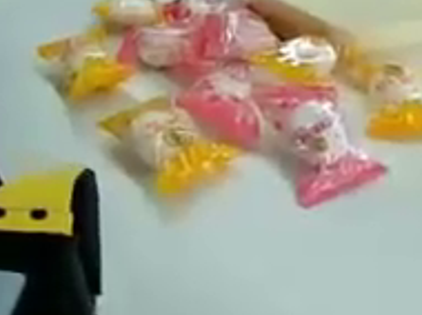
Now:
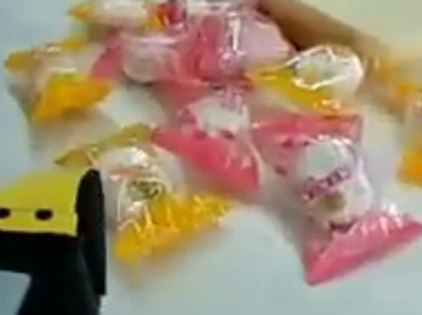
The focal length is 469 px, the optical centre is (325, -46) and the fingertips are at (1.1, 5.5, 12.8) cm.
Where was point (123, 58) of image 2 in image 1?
[140, 47]
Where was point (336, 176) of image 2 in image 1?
[321, 125]
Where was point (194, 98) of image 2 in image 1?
[205, 74]
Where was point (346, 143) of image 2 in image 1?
[327, 104]
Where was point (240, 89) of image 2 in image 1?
[242, 67]
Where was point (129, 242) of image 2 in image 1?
[166, 177]
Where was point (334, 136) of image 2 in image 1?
[317, 100]
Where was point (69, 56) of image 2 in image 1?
[97, 44]
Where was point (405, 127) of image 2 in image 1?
[369, 97]
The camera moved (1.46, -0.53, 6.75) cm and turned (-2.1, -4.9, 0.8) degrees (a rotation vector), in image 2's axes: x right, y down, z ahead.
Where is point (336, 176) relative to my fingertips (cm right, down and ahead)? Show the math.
In image 1: (321, 125)
Lens distortion: too large to triangulate
Depth: about 16.5 cm
Right of the camera: about 0.4 cm
Down from the camera: about 8.5 cm
Offset = (right, down, depth) - fingertips = (0.4, 8.5, 16.5) - (1.1, 5.5, 12.8) = (-0.7, 3.0, 3.7) cm
Between the fingers? no
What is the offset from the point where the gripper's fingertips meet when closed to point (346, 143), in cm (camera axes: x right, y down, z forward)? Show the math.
In image 1: (327, 104)
Lens distortion: too large to triangulate
Depth: about 18.0 cm
Right of the camera: about 0.8 cm
Down from the camera: about 7.7 cm
Offset = (right, down, depth) - fingertips = (0.8, 7.7, 18.0) - (1.1, 5.5, 12.8) = (-0.3, 2.2, 5.2) cm
Between the fingers? no
